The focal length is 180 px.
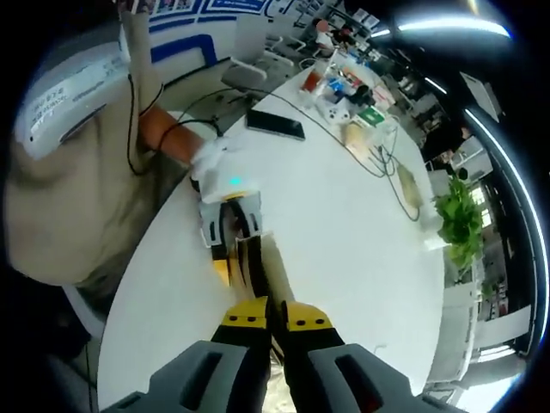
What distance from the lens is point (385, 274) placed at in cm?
43.6

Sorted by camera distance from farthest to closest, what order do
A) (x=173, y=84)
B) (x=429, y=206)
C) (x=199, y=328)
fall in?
(x=173, y=84) > (x=429, y=206) > (x=199, y=328)

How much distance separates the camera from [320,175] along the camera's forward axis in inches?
17.83

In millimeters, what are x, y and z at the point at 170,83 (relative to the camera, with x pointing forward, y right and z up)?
(1294, -1179, 1353)

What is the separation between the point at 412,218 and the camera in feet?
2.09

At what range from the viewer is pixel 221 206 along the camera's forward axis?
0.825 ft

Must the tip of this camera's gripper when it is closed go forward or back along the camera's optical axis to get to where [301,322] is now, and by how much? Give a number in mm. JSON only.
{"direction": "back", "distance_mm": 46}

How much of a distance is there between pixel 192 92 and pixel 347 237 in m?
1.88

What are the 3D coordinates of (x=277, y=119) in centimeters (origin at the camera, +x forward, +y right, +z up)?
(45.3, -1.5, 25.3)

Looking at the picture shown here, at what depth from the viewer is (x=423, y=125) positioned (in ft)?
12.80

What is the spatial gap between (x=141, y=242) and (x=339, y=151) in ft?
1.87

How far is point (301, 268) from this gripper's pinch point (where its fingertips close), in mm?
212

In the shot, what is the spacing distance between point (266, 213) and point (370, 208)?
1.107ft

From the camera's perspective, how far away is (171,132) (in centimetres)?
28.7

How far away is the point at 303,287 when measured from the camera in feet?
1.05

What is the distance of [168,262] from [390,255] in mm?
559

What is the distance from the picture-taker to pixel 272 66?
2.02 m

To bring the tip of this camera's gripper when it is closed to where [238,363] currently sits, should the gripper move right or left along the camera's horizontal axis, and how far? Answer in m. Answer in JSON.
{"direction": "left", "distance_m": 0.027}

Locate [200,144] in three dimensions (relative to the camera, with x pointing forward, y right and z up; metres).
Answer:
(0.272, -0.138, 0.115)

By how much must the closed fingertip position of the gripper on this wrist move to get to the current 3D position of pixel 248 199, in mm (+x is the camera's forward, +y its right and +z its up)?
(139, -61, 75)

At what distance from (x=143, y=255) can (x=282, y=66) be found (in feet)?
9.80

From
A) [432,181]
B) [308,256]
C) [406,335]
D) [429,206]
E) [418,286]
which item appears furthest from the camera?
[432,181]

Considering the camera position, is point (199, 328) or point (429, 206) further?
point (429, 206)

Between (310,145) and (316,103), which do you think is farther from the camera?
(316,103)

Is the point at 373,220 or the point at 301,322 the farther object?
the point at 373,220

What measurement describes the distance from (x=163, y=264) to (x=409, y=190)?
0.89 meters

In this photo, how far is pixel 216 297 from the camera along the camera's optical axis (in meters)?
0.25
